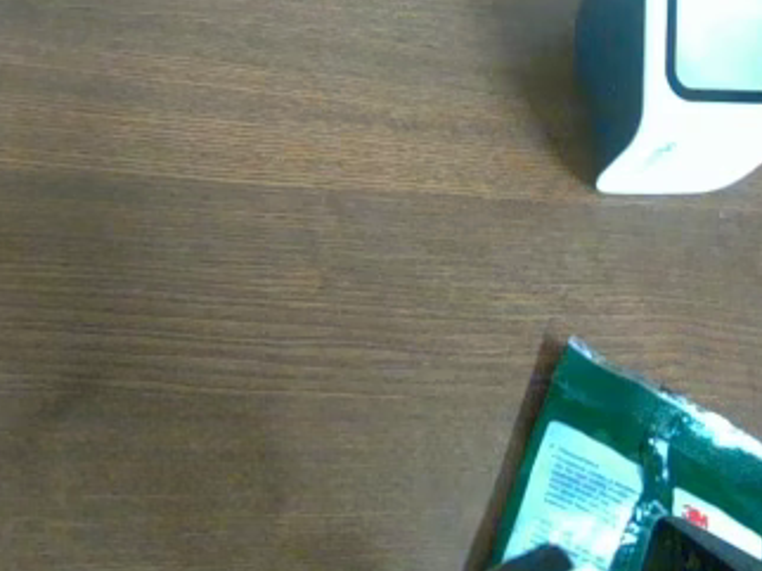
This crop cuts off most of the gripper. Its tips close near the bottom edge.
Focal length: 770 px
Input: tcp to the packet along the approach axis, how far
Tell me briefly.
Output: Looks like 238 millimeters.
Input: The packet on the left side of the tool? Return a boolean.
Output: False
